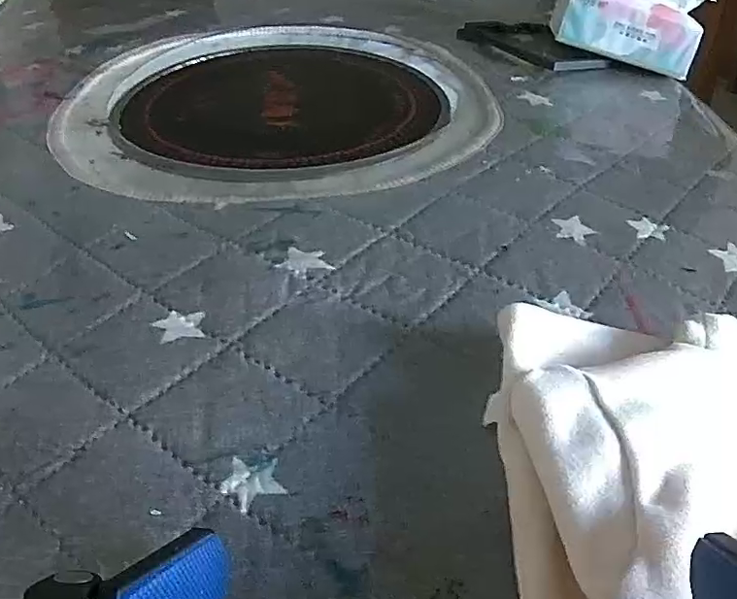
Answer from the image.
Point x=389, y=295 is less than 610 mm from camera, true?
yep
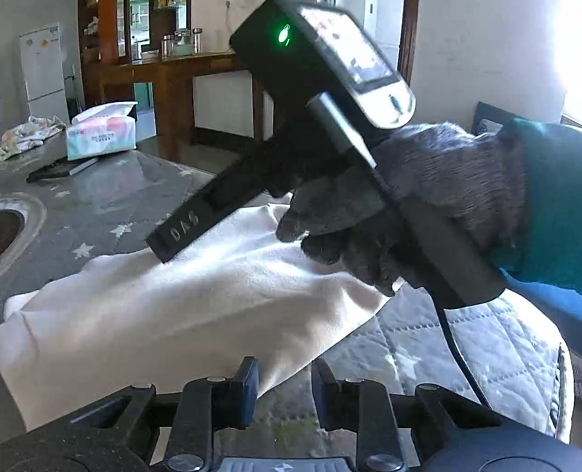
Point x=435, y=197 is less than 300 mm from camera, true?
yep
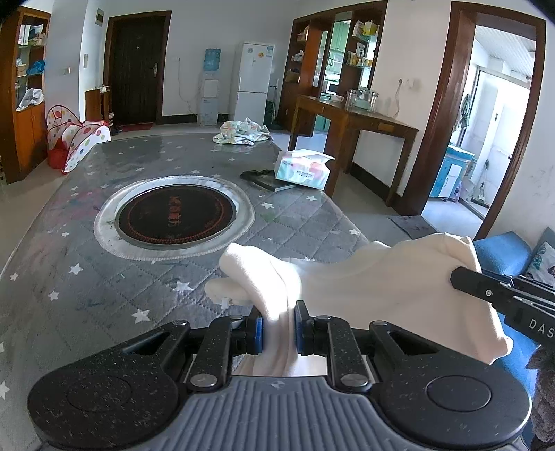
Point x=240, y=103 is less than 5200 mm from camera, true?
yep
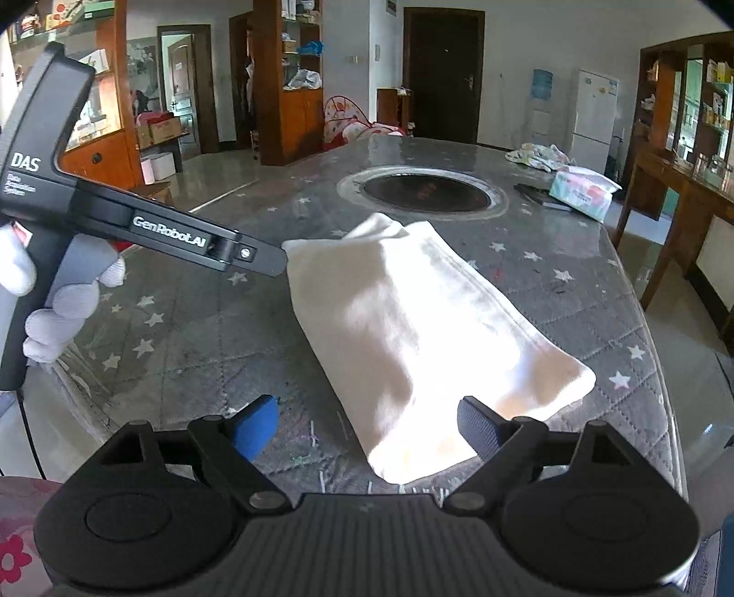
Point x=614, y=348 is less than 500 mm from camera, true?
yep
